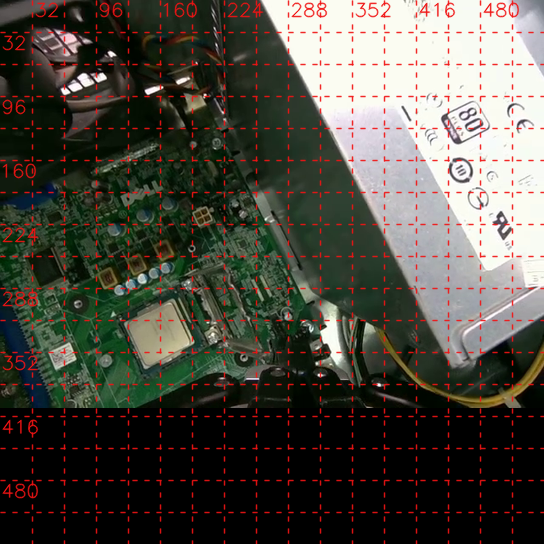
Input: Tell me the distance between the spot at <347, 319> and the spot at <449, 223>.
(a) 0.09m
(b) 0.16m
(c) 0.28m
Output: b
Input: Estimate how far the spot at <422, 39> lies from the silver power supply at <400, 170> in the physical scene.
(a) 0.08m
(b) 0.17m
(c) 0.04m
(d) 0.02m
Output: c
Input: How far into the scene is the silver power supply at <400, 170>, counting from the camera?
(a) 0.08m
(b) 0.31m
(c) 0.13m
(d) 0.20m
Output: a
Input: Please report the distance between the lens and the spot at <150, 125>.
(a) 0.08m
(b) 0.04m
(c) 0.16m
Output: c
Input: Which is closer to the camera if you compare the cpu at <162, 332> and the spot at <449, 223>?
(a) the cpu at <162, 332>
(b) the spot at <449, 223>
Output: b
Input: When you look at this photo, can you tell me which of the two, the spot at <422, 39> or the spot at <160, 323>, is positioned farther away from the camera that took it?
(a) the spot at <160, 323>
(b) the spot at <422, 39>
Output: a
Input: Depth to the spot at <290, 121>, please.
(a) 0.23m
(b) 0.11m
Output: b
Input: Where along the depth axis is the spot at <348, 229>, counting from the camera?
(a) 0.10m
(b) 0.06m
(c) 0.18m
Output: a
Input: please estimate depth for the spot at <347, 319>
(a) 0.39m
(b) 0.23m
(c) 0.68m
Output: b
